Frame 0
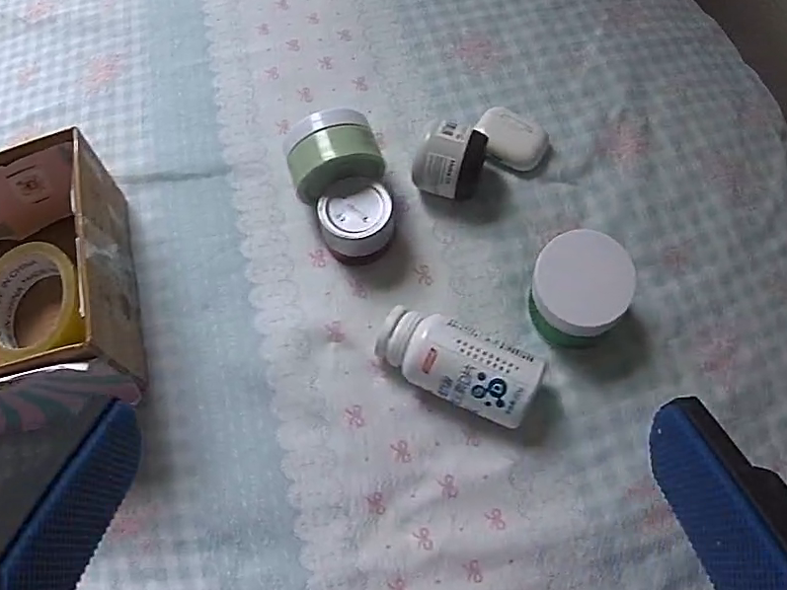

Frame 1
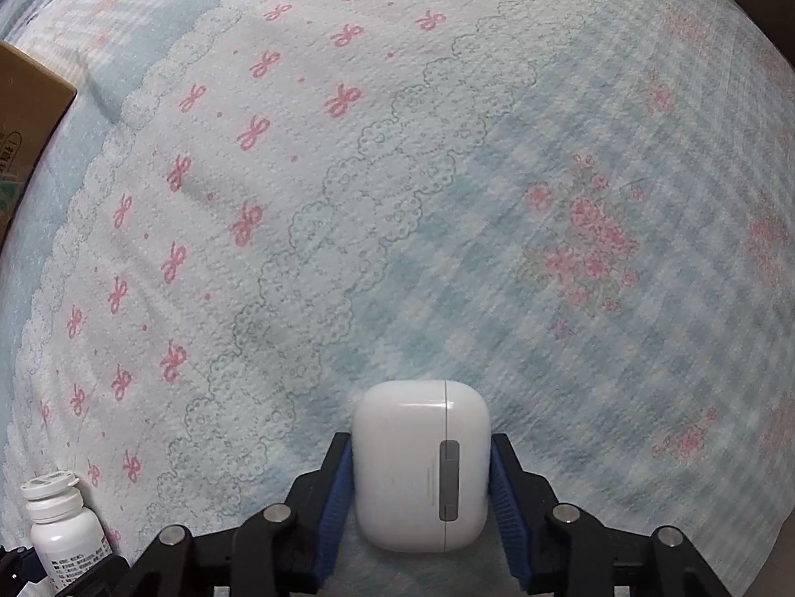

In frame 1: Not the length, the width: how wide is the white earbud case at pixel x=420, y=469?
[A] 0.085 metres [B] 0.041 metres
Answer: [B]
